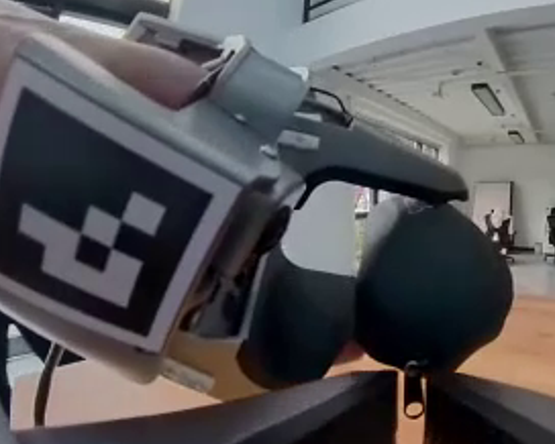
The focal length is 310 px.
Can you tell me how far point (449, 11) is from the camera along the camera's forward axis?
1.672 m

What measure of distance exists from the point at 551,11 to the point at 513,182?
3.747m

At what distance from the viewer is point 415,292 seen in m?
0.108

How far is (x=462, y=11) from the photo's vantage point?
1.601 metres

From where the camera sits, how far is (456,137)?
14.962 feet

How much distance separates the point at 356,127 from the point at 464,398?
116 mm

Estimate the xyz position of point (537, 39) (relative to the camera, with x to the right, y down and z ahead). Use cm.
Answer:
(203.6, -164.5, 174.8)

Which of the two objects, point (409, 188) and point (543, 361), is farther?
point (543, 361)

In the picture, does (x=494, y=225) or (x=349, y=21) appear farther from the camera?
(x=494, y=225)

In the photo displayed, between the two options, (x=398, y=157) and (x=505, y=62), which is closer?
(x=398, y=157)

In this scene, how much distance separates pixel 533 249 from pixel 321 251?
146.60 inches

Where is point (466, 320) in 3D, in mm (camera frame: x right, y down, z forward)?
(70, 40, 101)

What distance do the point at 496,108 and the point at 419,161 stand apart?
12.952 ft

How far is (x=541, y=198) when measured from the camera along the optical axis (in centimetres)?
374.8

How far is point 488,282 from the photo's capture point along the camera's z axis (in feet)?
0.334

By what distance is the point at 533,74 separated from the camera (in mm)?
2293

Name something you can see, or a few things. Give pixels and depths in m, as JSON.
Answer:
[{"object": "case", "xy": [433, 286], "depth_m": 0.106}]

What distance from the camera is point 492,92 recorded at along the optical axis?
100.86 inches
